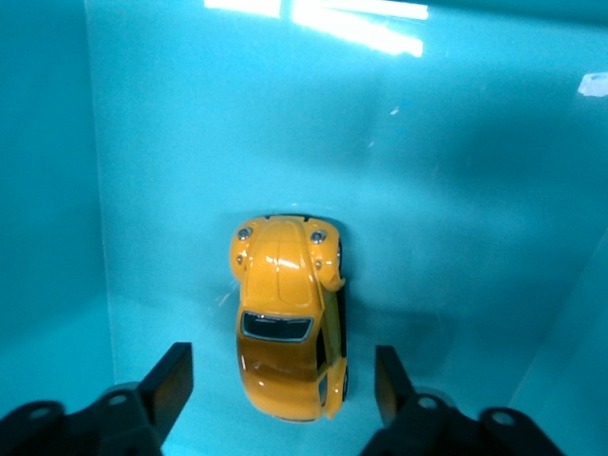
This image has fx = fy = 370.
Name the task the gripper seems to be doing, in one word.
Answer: Grasping
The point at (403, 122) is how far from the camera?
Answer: 0.136 metres
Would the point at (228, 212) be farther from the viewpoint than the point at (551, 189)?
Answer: Yes
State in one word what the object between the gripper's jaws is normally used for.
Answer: Play
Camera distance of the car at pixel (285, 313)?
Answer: 0.144 metres
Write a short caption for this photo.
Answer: Toy car in a blue bin
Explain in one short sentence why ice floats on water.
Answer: Ice floats because it is less dense than liquid water.
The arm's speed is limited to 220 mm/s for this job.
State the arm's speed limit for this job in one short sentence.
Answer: The arm's speed is limited to 220 mm/s.
